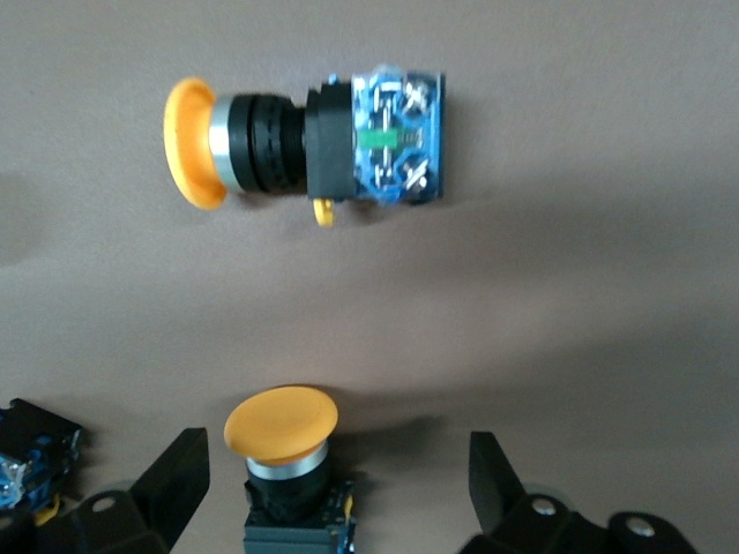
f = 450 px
[request] What depth would a depth sensor at the camera report for the yellow button at x=283, y=456, in millimetres?
[reply] Roughly 145 mm from the viewpoint.
[request] Determine whether the spot at pixel x=118, y=300 is located at a distance greater than 90 mm from the camera. True or false?
[reply] true
[request] What is the Euclidean distance between the spot at pixel x=648, y=109 and the yellow button at x=283, y=456, in millimetres?
[reply] It's about 158 mm.
[request] Given the spot at pixel x=667, y=155 and the spot at pixel x=582, y=405, return the one farther from the camera.
[reply] It would be the spot at pixel x=582, y=405.
[request] How far does the camera sit from the spot at pixel x=71, y=137, in millimetres?
[reply] I'd say 164 mm.
[request] Along the viewing direction, how far away is the spot at pixel x=648, y=109, in millimetres?
[reply] Its depth is about 135 mm.
[request] If I'm looking through this camera, how far away is the spot at pixel x=650, y=352, in millimetres?
[reply] Approximately 150 mm.
